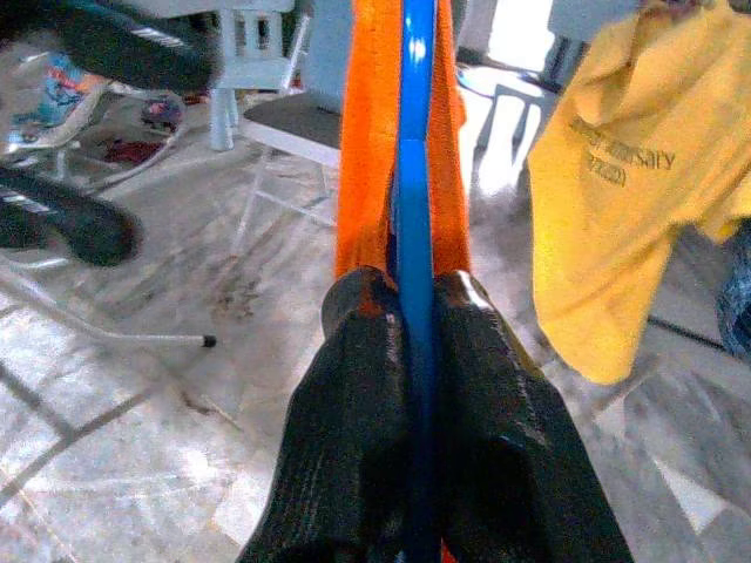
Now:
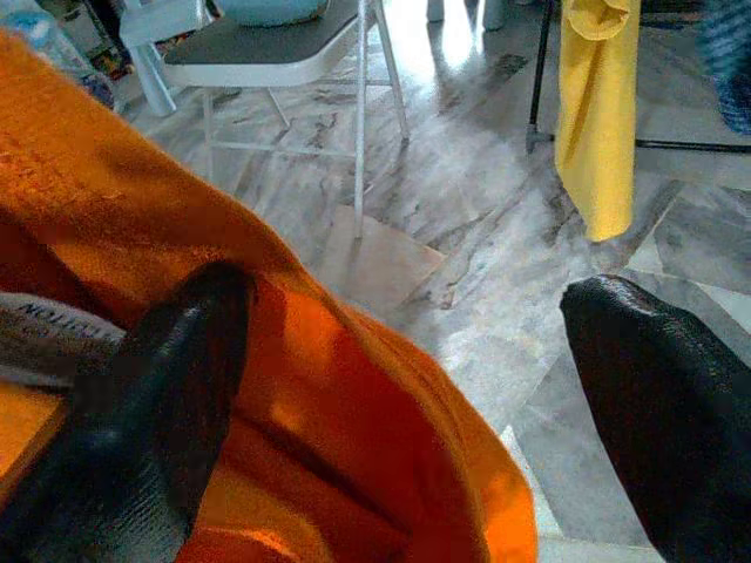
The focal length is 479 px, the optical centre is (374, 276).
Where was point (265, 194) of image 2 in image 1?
[287, 247]
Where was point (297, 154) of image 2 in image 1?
[325, 222]
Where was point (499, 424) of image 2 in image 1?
hidden
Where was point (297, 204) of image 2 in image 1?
[312, 268]
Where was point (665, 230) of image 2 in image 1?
[636, 398]
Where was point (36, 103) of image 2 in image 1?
moved
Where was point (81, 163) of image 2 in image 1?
moved
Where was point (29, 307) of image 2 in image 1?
moved
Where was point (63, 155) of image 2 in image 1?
moved
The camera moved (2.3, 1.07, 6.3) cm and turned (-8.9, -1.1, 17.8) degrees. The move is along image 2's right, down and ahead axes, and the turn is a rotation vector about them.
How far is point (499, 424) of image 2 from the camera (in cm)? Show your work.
Match in image 1: hidden, so can't triangulate
Estimated depth ≈ 74.6 cm
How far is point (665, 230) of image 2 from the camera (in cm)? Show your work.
Match in image 1: (636, 398)
Lens distortion: small
With the camera's turn undone = (636, 398) rotated by (8.9, 1.1, -17.8) degrees = (658, 237)
Parallax in x = 658 − 665 = -7 px, too small to triangulate
Estimated depth ≈ 92.4 cm
